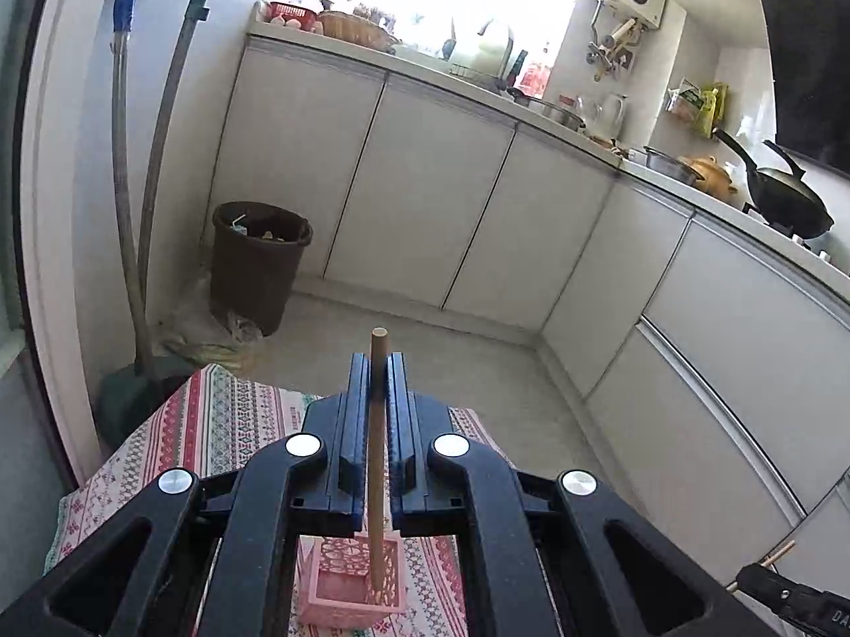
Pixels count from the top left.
The true width of the dark waste bin at (x=253, y=268) is 0.210 metres.
In camera coordinates, the dark waste bin at (x=253, y=268) has a depth of 0.931 metres.
